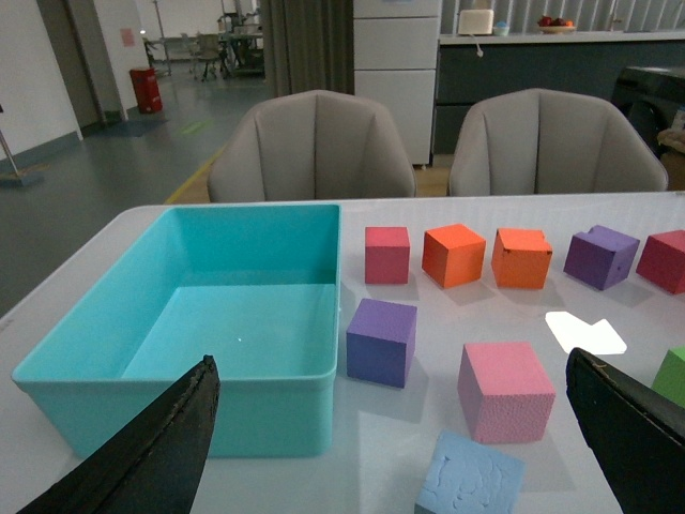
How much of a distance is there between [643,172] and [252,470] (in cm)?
101.8

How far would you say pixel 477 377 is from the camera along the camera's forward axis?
34.8 centimetres

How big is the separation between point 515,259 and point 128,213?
2.314 feet

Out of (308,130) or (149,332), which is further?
(308,130)

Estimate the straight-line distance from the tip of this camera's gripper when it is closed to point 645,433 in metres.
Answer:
0.053

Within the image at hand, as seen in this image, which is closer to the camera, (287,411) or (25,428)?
(287,411)

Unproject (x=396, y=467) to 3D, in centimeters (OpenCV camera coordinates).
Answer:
(4.4, 16.7, 34.8)

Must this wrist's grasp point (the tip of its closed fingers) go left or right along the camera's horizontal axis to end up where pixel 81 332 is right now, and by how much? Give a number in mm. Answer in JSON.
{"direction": "left", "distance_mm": 242}

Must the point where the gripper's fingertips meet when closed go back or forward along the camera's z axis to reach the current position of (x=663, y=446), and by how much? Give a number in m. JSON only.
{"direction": "back", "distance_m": 0.028}

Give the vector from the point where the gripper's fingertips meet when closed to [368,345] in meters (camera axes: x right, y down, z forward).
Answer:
(0.016, 0.055, 0.297)

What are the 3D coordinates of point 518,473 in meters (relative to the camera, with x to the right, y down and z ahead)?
(0.114, 0.137, 0.275)

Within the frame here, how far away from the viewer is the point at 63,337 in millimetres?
355

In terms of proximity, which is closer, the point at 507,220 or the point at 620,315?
the point at 620,315

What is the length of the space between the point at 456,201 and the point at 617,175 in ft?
1.424

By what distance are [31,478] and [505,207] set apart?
0.790m

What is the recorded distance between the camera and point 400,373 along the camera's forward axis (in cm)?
40.8

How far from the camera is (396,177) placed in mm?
945

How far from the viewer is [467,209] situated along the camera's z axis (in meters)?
0.812

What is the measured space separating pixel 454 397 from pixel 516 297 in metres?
0.206

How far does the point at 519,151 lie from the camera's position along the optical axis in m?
1.030

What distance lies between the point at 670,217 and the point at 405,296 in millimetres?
559

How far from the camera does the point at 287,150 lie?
3.317ft

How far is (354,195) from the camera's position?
1026 mm

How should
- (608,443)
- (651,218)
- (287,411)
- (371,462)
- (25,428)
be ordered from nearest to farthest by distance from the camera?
(608,443)
(287,411)
(371,462)
(25,428)
(651,218)

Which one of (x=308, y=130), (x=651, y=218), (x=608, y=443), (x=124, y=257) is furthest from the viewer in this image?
(x=308, y=130)

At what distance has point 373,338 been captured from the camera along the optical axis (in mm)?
393

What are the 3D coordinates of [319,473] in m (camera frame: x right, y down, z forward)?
(-0.019, 0.171, 0.344)
